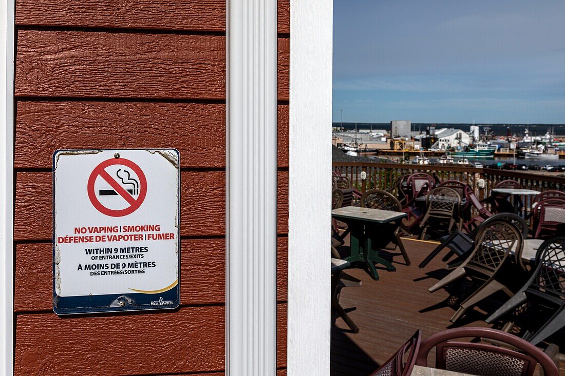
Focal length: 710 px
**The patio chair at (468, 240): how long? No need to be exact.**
about 0.7 m

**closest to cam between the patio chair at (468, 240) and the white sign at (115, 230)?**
the white sign

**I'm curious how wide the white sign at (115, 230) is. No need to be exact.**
about 0.3 m

